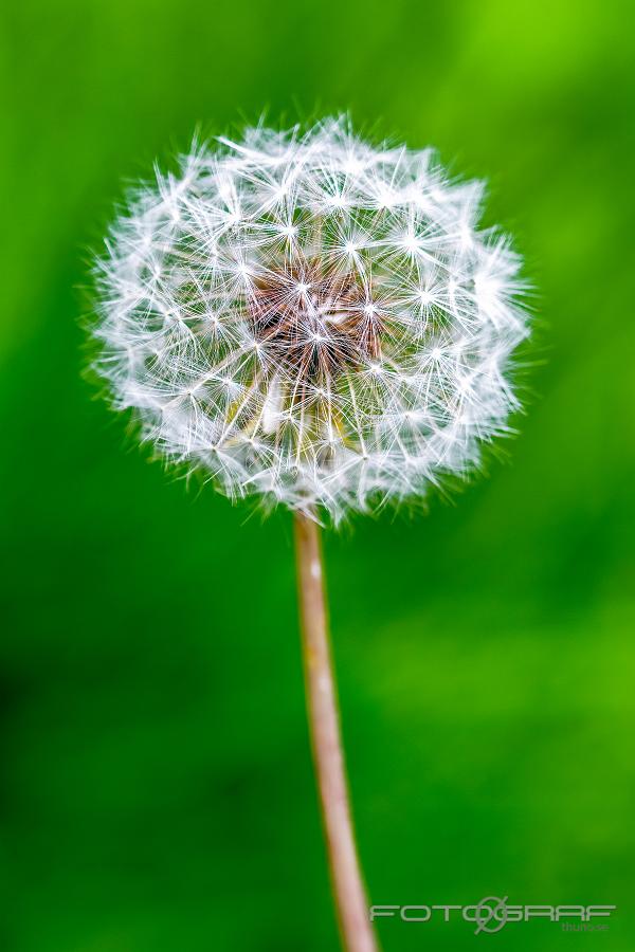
**Question:** Find the depth of the brown seed head core. (in inches) No need to be exact. Spell it out.
**Answer:** four inches

**Question:** What distance separates the white seed head sphere from the camera (inches)? No need to be exact. Spell it out.
**Answer:** four inches

**Question:** Quick one: the point at (x=415, y=19) or the point at (x=266, y=253), which is farther out from the camera?
**Answer:** the point at (x=415, y=19)

**Question:** The point at (x=238, y=748) is how far from the camera (inches)? No need to be exact. Spell it out.
**Answer:** six inches

**Question:** Between the white seed head sphere located at (x=310, y=318) and the point at (x=415, y=19), what's the distance (inches)? No need to be exact. Spell it out.
**Answer:** two inches

**Question:** What is the Euclidean distance between the point at (x=238, y=748) and the point at (x=266, y=253) (inches)? No need to be exact. Spell it out.
**Answer:** three inches

